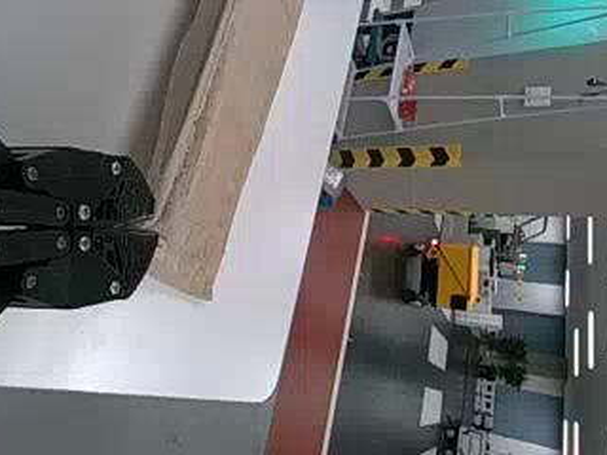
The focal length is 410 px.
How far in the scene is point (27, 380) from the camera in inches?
11.41

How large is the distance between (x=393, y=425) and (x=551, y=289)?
32.478 feet

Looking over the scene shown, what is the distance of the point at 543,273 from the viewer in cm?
1240.4

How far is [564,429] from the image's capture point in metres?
10.976

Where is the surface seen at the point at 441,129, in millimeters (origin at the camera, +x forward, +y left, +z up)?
(2359, -784, 558)

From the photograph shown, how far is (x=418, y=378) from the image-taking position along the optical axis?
218.74 inches

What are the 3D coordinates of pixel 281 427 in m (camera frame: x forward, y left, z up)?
(2.340, 0.125, -1.141)

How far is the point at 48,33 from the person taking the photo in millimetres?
297

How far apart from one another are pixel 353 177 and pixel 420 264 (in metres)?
2.664

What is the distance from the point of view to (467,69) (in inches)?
96.45

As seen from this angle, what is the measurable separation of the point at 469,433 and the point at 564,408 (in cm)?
506.7

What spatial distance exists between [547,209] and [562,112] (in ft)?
2.334

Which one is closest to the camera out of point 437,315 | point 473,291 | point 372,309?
point 372,309

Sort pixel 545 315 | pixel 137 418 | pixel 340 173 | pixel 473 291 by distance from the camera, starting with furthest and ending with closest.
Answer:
pixel 545 315 → pixel 473 291 → pixel 340 173 → pixel 137 418

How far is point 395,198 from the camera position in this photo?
2.919m

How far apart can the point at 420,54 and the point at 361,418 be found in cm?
292.6

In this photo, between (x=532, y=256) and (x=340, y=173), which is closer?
(x=340, y=173)

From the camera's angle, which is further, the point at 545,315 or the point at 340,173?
the point at 545,315

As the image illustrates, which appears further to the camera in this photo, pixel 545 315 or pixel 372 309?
pixel 545 315

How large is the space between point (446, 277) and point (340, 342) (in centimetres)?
197.4

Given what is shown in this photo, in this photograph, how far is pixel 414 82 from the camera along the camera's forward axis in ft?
8.453

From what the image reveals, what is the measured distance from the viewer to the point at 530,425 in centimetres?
1152.0

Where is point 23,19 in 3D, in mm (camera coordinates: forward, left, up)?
(285, 199, 148)
